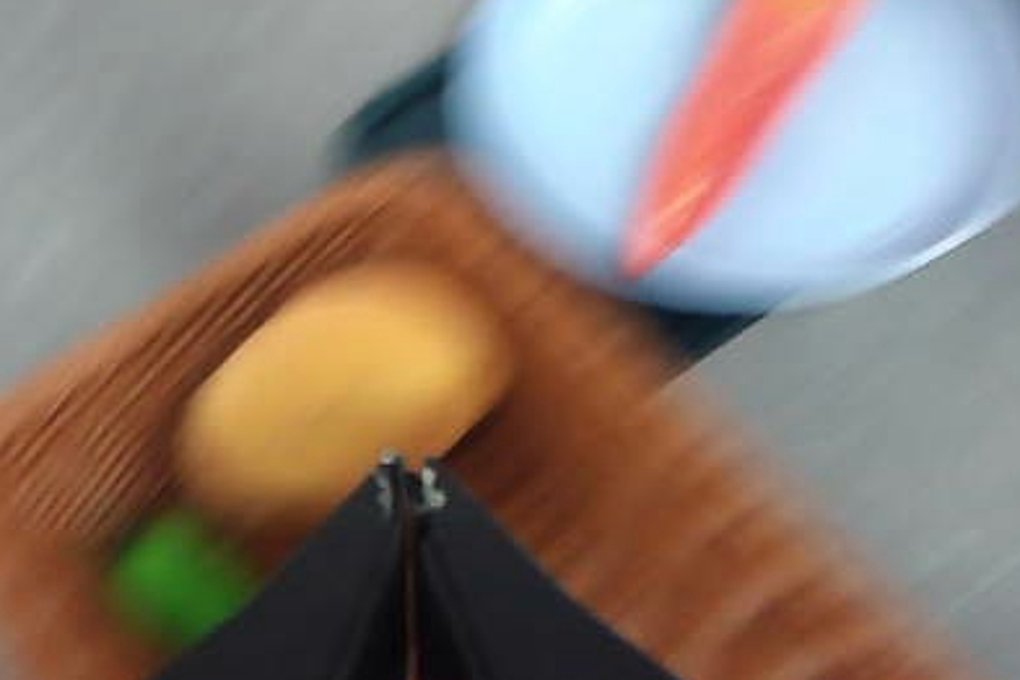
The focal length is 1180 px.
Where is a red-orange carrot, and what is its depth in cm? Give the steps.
Position in the image: (795, 6)
Edge pixels: (701, 65), (777, 120)
Size in pixels = sqrt((777 - 701)^2 + (120 - 65)^2) = 94 px
Actual size ≈ 3.5 cm
Depth = focal length * actual size / size in pixels = 1180 * 3.5 / 94 = 43.9 cm
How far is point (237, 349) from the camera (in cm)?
36.6
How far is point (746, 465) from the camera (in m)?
0.323
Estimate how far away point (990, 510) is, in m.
0.367
